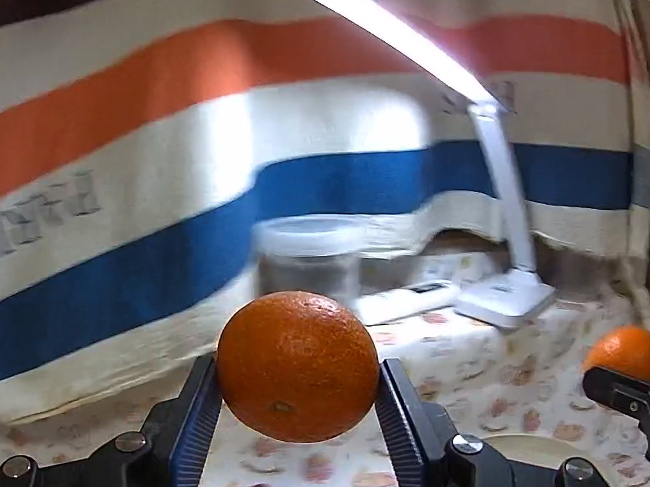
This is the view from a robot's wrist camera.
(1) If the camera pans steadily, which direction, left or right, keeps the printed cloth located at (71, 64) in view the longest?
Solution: Left.
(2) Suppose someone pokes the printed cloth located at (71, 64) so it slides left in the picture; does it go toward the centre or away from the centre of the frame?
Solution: Away from the centre.
